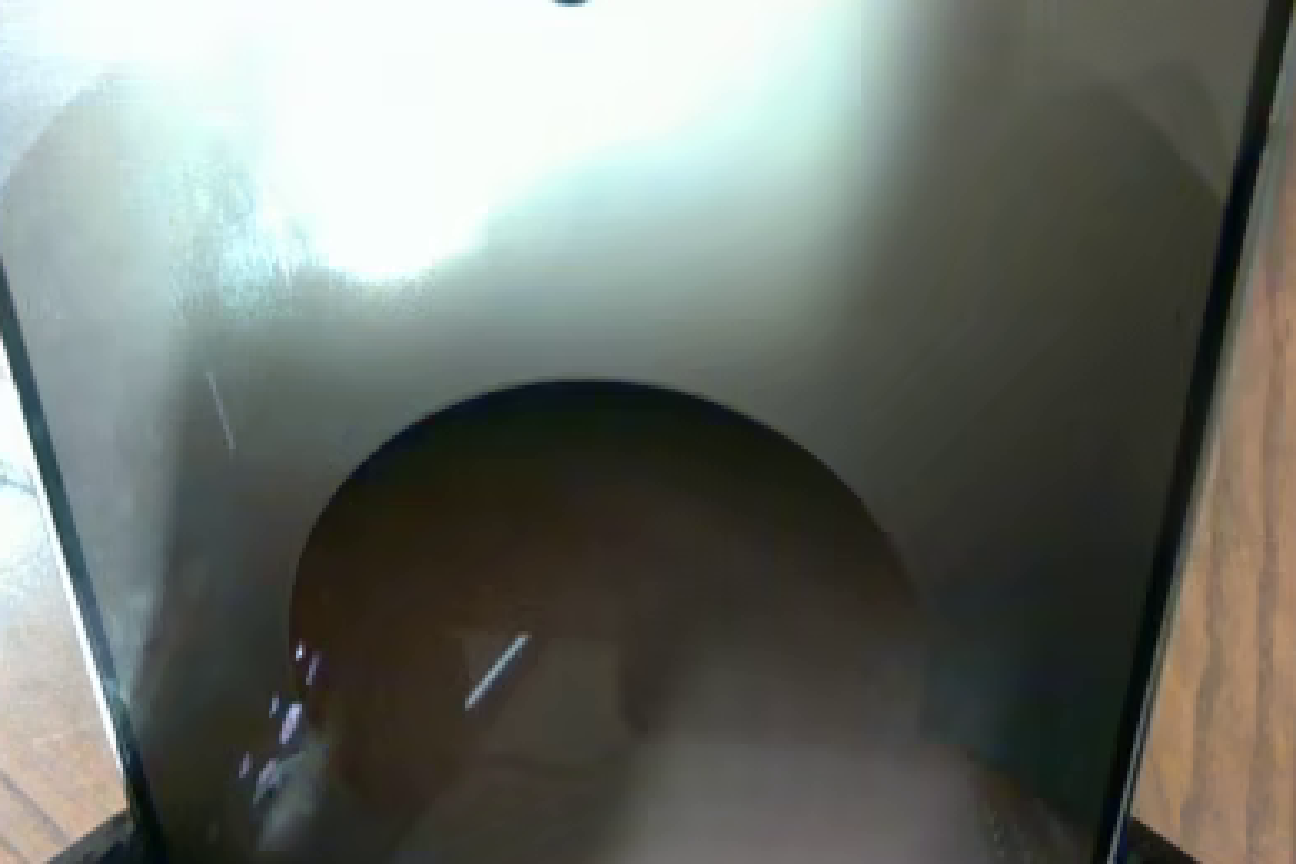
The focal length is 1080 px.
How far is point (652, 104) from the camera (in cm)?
6.4
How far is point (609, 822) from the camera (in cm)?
8.3
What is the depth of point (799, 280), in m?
0.07
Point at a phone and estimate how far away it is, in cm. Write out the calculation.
Position in the image: (616, 254)
Edge pixels: (44, 490), (1191, 490)
Size in the image = 1191 - 44 = 1147 px
True size: about 7.8 cm
Distance from the camera = focal length * true size / size in the image = 1080 * 7.8 / 1147 = 7.3 cm
